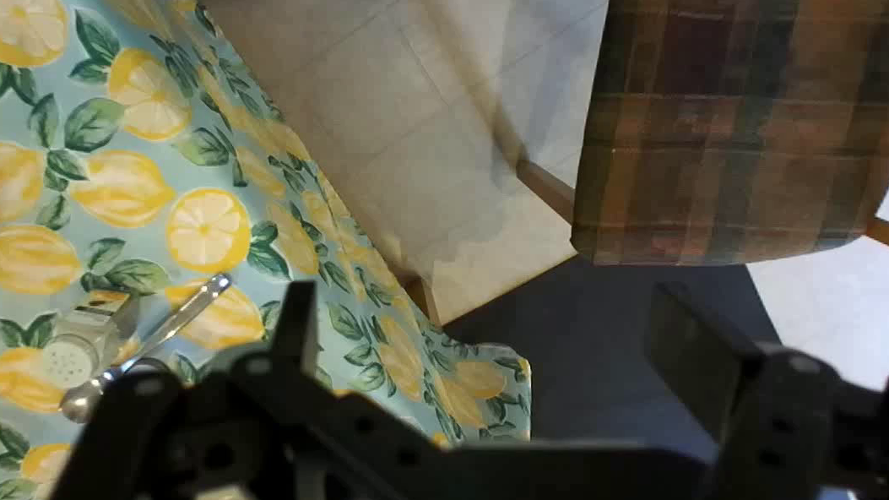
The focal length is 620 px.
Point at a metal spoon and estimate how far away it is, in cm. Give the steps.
Position in the image: (76, 399)
Endpoints: (65, 416), (215, 275)
Size in the image = sqrt((215 - 65)^2 + (416 - 275)^2) = 206 px
Real size: about 19.5 cm
Distance from the camera = focal length * real size / size in the image = 620 * 19.5 / 206 = 58.7 cm
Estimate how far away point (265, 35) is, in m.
1.199
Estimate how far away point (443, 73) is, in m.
1.232
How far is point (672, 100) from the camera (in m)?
0.795
